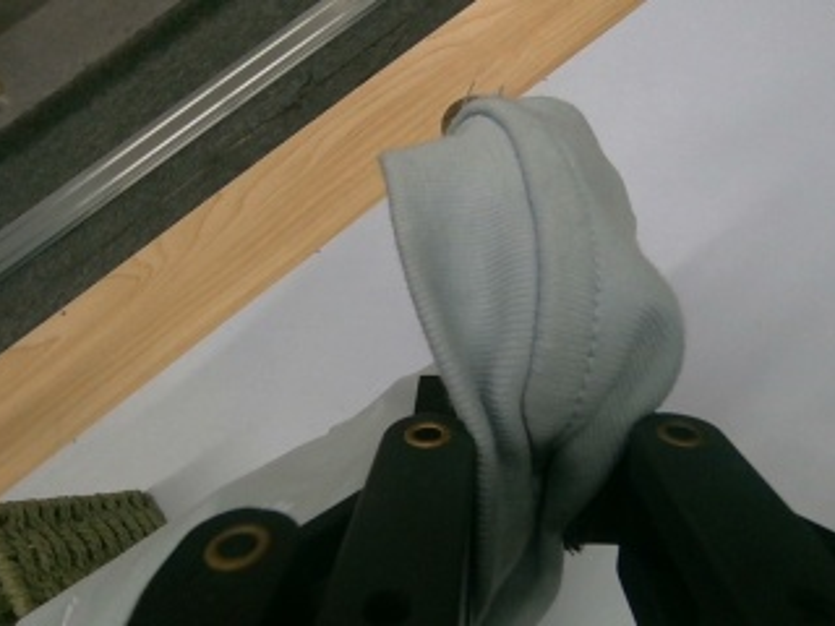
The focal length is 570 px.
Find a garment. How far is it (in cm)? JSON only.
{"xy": [546, 303], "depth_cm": 7.9}
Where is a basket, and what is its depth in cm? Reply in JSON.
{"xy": [19, 551], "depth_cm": 24.4}
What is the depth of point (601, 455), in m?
0.081
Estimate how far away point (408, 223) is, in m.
0.082
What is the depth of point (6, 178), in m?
1.119
